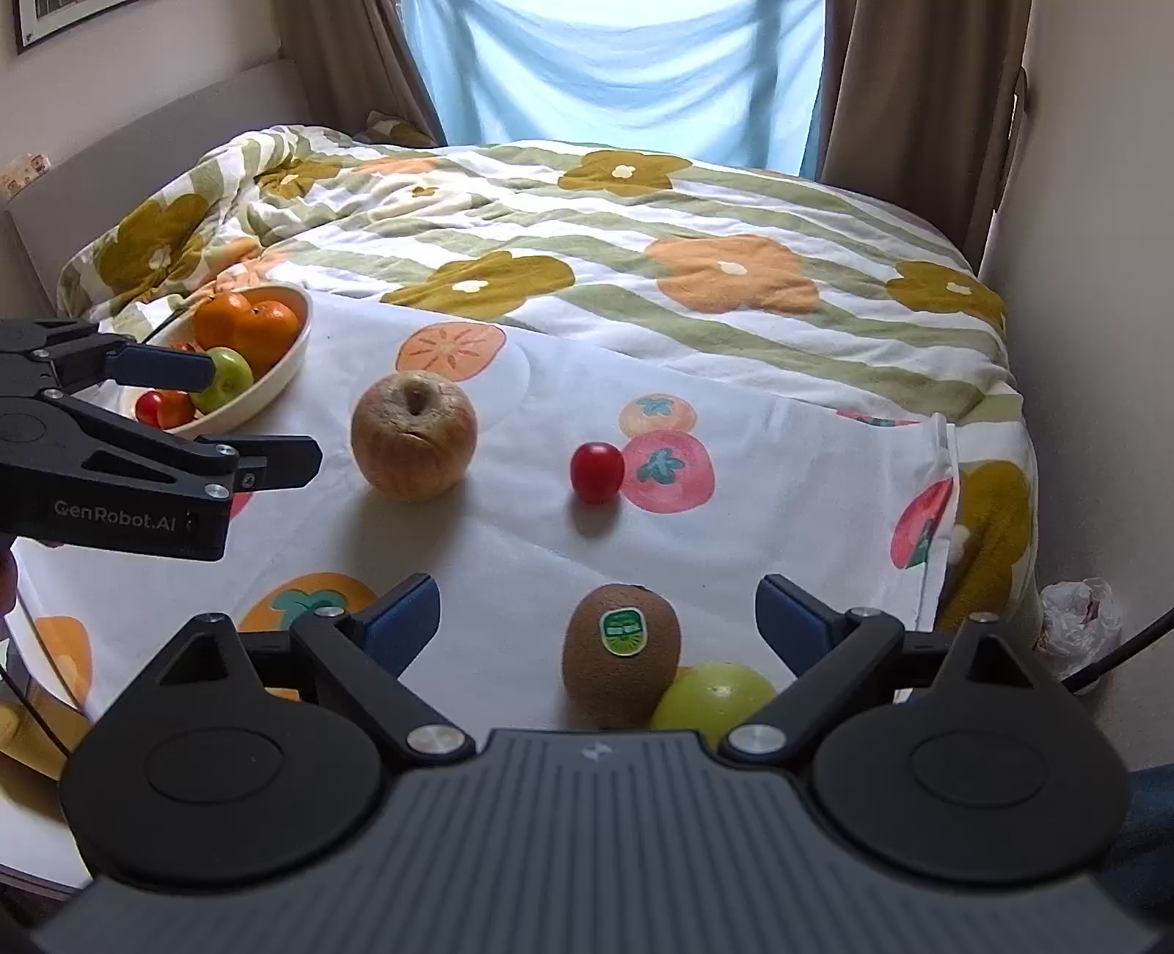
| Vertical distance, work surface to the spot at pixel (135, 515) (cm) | 16.3 |
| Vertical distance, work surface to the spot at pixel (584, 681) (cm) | 2.7 |
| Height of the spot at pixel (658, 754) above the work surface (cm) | 17.7 |
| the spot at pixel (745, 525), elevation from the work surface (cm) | 0.0 |
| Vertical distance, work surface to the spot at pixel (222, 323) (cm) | 4.2 |
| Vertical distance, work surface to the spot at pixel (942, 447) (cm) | 2.4 |
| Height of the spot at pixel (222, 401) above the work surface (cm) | 3.2 |
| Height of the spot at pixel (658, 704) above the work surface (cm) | 2.3 |
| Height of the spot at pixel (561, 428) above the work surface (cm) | 0.0 |
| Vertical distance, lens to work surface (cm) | 24.1 |
